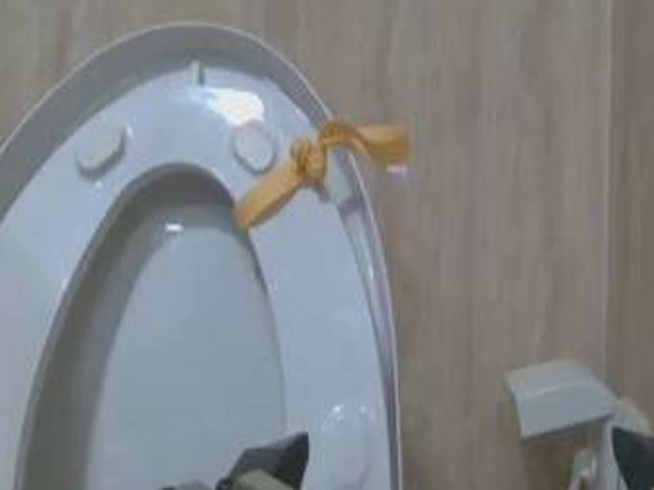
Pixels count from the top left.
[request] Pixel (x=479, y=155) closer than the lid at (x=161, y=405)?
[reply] No
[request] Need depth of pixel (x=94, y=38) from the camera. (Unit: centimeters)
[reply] 84.5 centimeters
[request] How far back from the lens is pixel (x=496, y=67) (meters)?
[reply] 0.798 meters
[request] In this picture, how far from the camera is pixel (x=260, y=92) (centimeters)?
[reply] 55.8 centimeters
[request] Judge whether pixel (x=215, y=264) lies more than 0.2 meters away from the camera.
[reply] Yes
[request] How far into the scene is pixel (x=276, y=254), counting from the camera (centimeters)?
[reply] 51.8 centimeters
